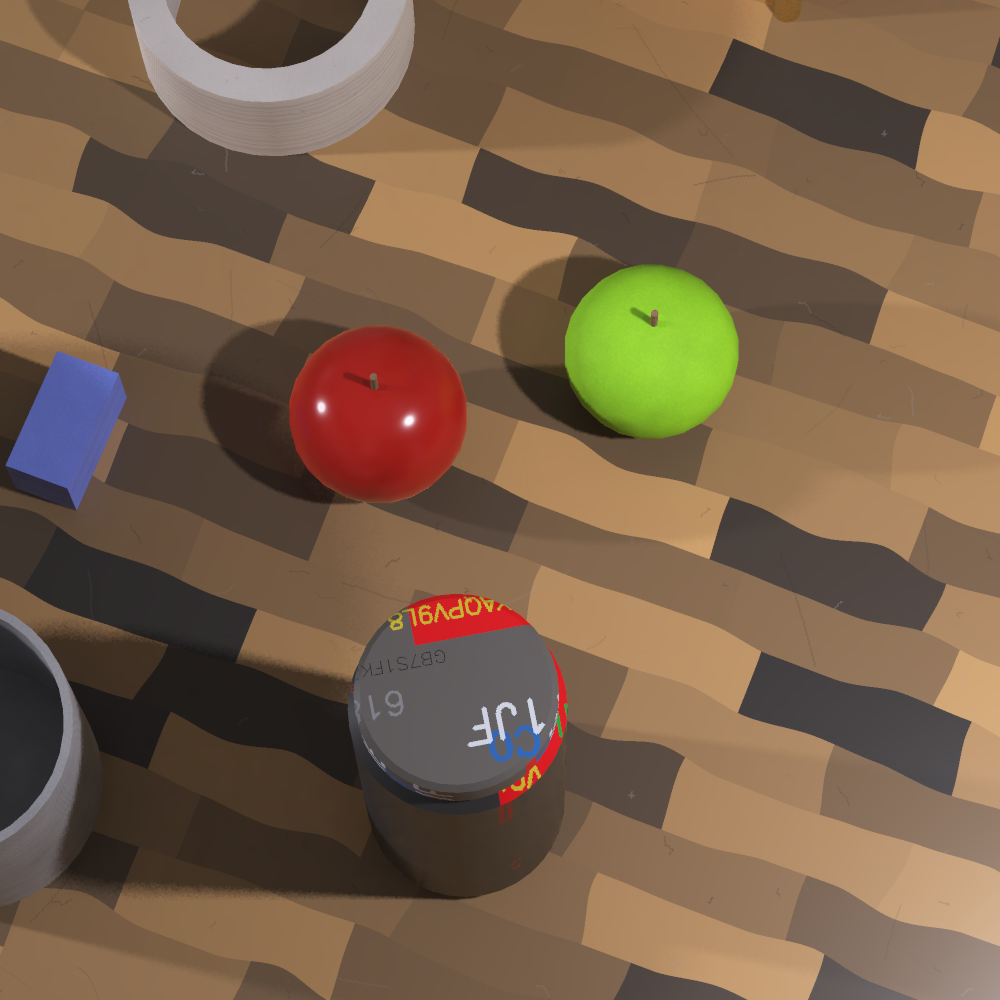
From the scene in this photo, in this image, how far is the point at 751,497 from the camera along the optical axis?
1.246 m

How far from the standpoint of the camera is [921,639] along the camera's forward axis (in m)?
1.229

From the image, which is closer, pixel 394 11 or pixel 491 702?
pixel 491 702

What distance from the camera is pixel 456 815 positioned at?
1077 millimetres

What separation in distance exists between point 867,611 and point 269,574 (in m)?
0.210

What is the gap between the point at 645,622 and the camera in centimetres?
123.2

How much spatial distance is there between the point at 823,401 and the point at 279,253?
20.4cm

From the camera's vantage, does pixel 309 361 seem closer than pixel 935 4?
Yes

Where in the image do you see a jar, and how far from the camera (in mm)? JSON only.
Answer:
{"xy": [460, 743], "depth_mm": 1062}

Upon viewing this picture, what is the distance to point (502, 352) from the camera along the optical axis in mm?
1263

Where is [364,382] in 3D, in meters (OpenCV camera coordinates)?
(-0.046, -0.040, 1.200)

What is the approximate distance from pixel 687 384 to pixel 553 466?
6.8 cm

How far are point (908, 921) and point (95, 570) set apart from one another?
1.012 ft

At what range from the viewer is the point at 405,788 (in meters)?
1.075

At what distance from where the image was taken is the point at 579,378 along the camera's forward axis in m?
1.219

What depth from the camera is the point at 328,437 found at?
47.32 inches

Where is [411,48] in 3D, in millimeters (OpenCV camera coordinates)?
(-33, -166, 1296)
